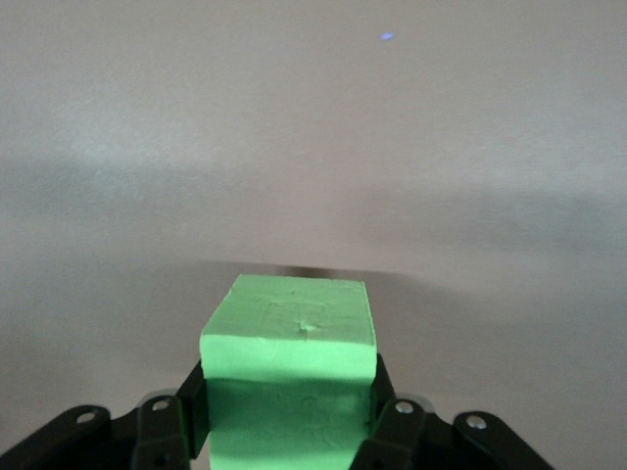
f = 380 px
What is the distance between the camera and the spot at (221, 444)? 5.3 in
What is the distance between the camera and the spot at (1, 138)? 8.6 in
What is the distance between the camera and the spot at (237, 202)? 8.5 in
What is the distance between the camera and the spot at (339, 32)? 7.9 in
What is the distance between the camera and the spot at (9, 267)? 9.0 in
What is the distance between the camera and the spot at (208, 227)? 8.6 in
